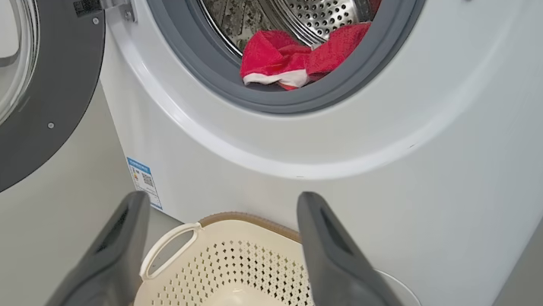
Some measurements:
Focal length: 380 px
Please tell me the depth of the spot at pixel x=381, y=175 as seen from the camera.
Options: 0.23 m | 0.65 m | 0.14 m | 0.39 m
0.39 m

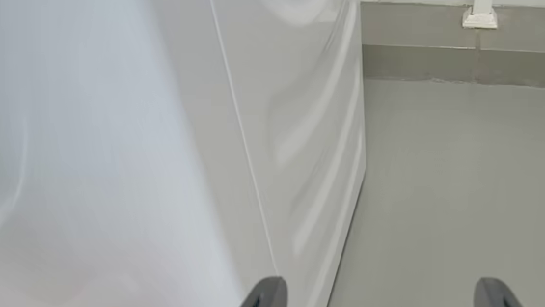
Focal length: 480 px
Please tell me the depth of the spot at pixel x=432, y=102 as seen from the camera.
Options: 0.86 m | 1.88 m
0.86 m

